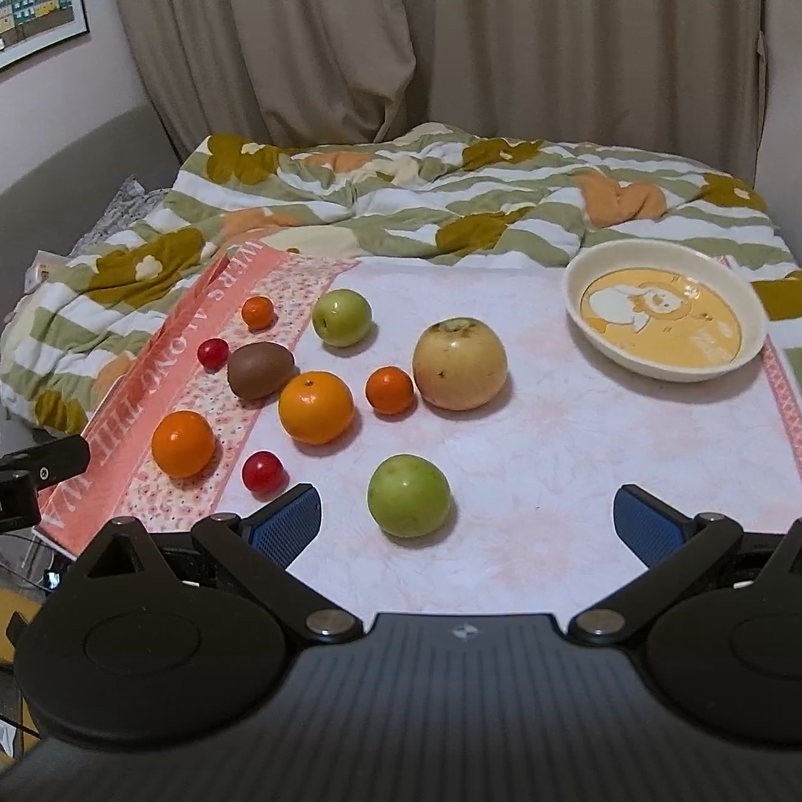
1. Suppose a fan blew on the bowl at pixel 681,335 from the side that faces away from the centre of the picture. Which way would it get pushed, right or left?
left
2. Would rotating the camera to the left push the bowl at pixel 681,335 further from the centre of view?
yes
